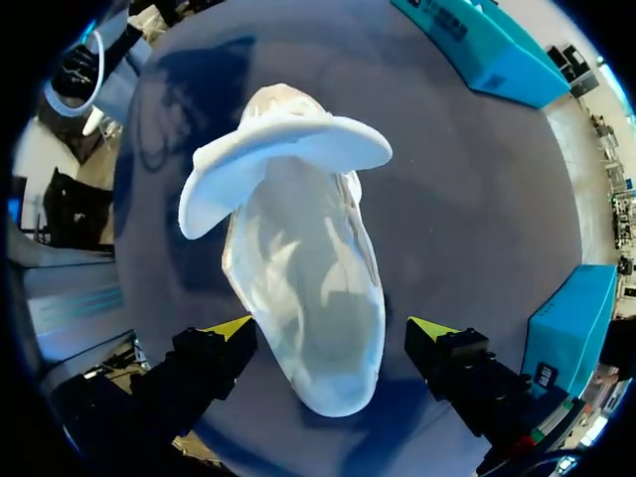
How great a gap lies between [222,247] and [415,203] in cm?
22.1

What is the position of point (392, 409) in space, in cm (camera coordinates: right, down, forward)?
(8.4, 23.1, 21.6)

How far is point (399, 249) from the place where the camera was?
216mm

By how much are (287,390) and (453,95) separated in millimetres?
478

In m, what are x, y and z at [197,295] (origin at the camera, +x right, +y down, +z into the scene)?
(-0.161, 0.061, 0.208)

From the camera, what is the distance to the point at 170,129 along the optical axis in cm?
20.7

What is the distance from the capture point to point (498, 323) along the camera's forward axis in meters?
0.22

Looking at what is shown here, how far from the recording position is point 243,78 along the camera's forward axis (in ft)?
0.70

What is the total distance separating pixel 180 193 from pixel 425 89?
36.5 cm

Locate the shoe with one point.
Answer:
[309, 289]

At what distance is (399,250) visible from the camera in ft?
0.71

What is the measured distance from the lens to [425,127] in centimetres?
21.9

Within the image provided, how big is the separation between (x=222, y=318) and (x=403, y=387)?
24.4 centimetres

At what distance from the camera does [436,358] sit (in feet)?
0.23

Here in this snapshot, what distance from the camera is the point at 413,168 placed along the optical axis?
0.715ft
